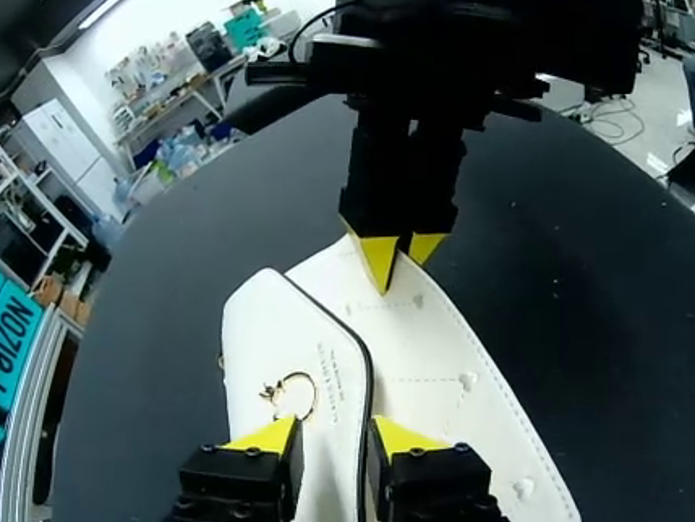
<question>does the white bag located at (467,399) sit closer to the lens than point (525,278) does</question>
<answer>Yes</answer>
